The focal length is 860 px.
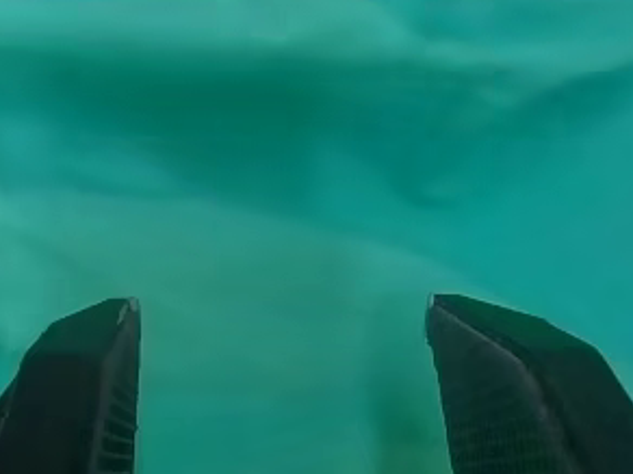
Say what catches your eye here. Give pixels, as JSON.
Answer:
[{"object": "fabric", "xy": [239, 113]}]

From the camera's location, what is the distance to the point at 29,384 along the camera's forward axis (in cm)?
7.5

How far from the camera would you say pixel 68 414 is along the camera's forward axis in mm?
72

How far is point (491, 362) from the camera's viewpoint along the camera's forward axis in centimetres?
8.7

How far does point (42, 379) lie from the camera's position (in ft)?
0.250

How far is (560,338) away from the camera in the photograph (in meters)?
0.087
